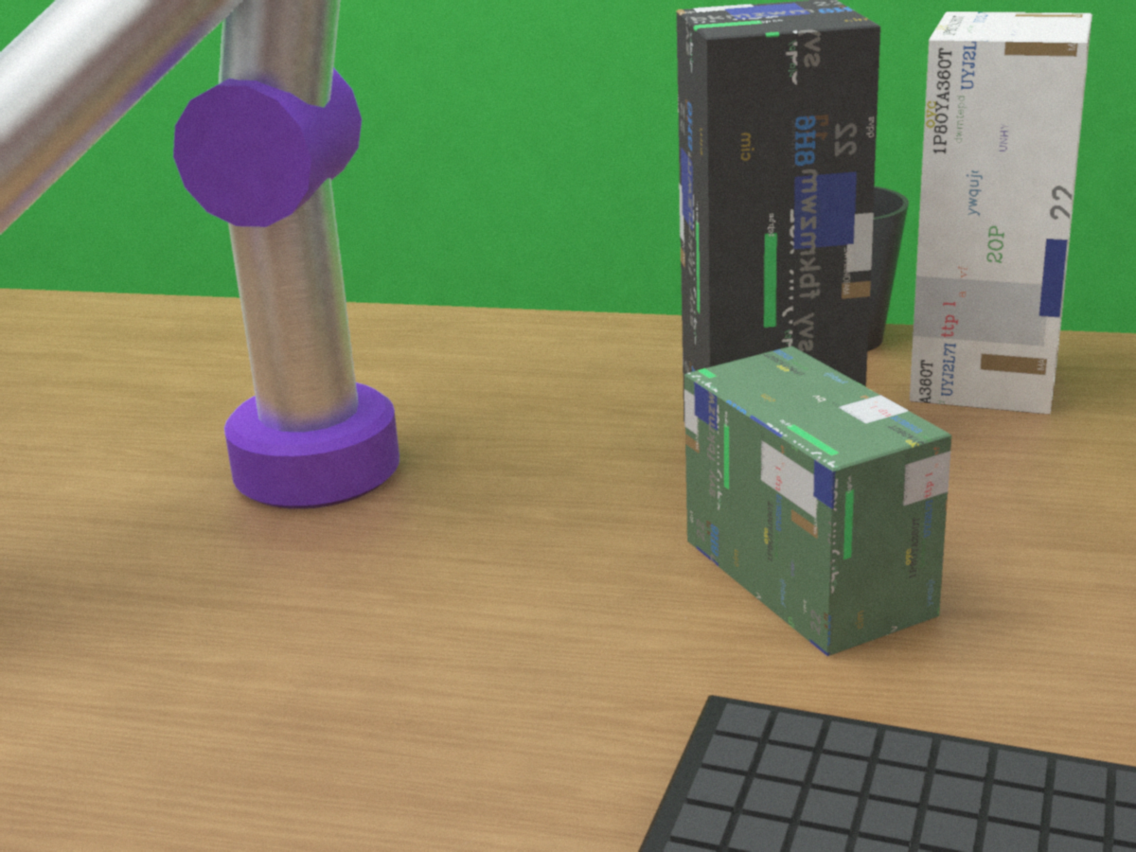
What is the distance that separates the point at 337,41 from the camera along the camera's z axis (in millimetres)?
1220

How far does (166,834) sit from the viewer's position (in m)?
0.51

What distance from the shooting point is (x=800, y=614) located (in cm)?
59.6

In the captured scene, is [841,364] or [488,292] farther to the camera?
[488,292]

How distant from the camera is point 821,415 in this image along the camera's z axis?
23.29 inches

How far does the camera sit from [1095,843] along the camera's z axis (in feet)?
1.51

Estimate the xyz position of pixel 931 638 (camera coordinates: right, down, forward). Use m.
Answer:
(0.146, 0.086, 0.594)

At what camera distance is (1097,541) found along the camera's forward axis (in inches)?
25.79

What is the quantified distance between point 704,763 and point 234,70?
0.36 m

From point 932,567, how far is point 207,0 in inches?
14.72

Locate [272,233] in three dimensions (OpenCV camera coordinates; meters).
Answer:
(-0.135, -0.088, 0.674)

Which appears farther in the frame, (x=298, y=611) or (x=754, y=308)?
(x=754, y=308)

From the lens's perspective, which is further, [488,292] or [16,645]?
[488,292]

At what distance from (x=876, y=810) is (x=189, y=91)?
0.99 meters

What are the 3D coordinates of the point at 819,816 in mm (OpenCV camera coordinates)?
(81, 126, 477)

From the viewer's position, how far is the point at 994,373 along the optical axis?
0.77 metres

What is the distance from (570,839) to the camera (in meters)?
0.50

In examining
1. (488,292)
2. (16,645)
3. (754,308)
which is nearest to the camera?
(16,645)

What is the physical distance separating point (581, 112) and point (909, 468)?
697 mm

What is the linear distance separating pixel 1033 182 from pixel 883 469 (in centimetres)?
23.9

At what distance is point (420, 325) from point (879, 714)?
47.0 centimetres

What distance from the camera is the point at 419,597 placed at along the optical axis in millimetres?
641

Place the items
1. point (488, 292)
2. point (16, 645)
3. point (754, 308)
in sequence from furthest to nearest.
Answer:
point (488, 292), point (754, 308), point (16, 645)
